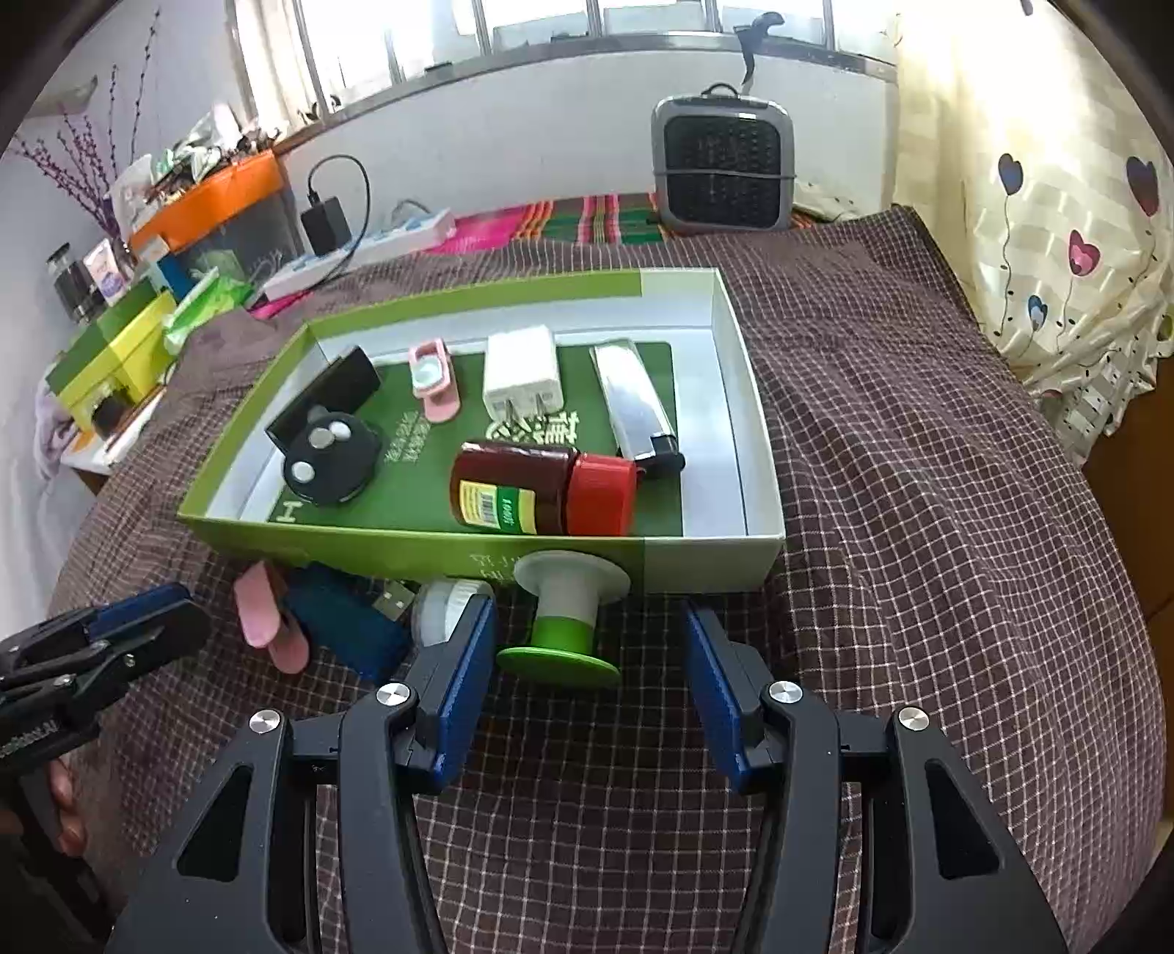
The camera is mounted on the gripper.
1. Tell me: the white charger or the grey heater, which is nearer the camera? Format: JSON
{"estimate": "white charger"}
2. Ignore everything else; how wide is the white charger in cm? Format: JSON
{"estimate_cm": 3.2}
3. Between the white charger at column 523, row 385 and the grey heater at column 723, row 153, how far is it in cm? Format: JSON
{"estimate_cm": 27.4}
